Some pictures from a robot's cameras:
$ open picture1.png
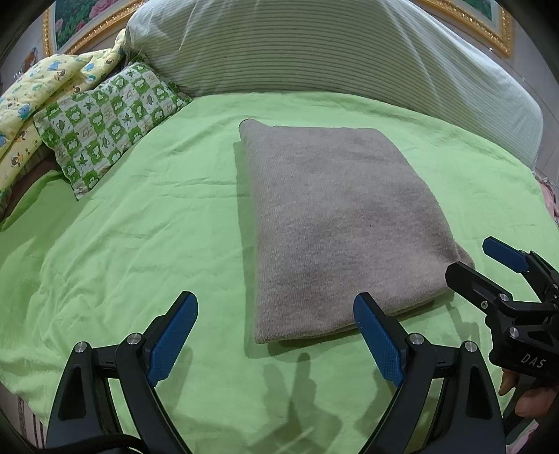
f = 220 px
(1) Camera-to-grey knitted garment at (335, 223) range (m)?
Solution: 0.204
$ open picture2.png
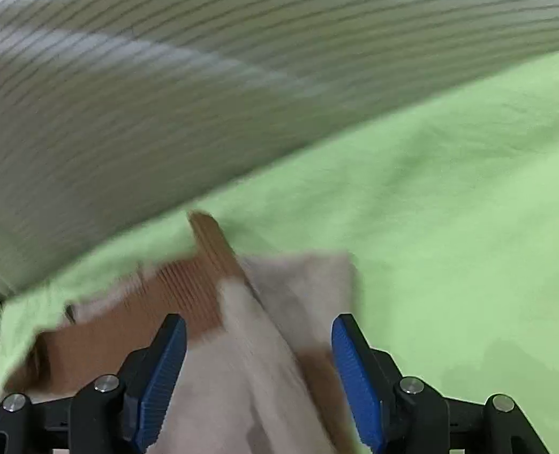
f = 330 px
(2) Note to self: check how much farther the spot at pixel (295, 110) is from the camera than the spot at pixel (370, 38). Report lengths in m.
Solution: 0.037
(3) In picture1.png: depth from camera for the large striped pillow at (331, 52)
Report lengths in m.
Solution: 0.368
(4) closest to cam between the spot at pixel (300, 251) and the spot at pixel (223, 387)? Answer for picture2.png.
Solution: spot at pixel (223, 387)
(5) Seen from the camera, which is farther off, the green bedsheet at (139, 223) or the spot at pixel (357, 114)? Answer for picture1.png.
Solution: spot at pixel (357, 114)
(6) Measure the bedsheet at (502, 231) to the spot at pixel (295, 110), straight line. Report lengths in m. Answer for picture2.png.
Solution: 0.183
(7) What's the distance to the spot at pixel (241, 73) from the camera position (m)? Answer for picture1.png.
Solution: 0.449
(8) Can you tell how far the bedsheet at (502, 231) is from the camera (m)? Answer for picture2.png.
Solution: 0.192
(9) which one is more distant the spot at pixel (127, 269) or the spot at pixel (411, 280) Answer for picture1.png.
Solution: spot at pixel (127, 269)
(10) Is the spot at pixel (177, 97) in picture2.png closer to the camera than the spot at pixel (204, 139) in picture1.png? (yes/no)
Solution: yes
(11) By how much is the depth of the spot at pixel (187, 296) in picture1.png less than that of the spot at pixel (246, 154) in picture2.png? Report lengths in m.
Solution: 0.174
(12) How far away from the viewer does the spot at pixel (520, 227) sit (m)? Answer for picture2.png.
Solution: 0.186
